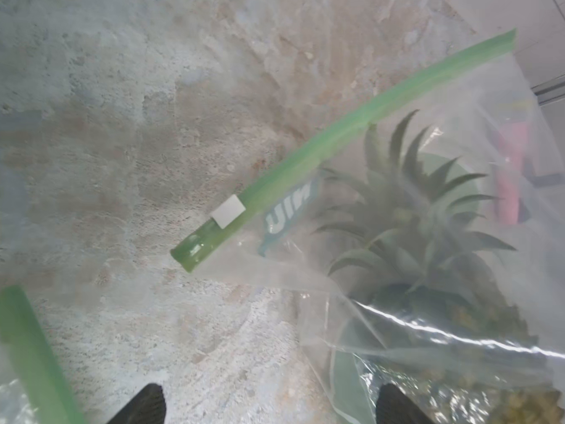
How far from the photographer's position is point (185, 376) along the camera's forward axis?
15.3 cm

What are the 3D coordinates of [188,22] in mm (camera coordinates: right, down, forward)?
(-59, -108, 179)

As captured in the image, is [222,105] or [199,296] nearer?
[199,296]

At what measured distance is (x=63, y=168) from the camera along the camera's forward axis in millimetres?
132

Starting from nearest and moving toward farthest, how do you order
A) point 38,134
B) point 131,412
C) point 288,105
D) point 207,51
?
point 131,412 → point 38,134 → point 207,51 → point 288,105

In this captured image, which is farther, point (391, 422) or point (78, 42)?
point (78, 42)

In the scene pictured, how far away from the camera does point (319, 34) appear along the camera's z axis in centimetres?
24.9

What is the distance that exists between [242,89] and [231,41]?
3.0 centimetres

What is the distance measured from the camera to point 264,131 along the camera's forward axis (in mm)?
204

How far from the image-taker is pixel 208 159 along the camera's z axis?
0.579 feet

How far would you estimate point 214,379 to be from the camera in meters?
0.162

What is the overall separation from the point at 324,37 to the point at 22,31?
0.675 ft

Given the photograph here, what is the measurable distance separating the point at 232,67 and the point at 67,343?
177mm

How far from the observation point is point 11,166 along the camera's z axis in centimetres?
12.2

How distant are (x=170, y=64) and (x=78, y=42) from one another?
0.146 feet

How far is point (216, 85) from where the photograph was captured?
0.186 m

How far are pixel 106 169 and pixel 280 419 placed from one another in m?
0.184

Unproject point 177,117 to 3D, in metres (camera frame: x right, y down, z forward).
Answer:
(-0.063, -0.052, 0.168)

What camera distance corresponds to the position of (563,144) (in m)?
0.591

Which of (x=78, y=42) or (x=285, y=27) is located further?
(x=285, y=27)

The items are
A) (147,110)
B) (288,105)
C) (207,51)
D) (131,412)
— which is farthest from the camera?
(288,105)

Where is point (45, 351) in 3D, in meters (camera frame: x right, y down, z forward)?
(-0.105, 0.058, 0.117)

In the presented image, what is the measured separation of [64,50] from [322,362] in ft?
0.774
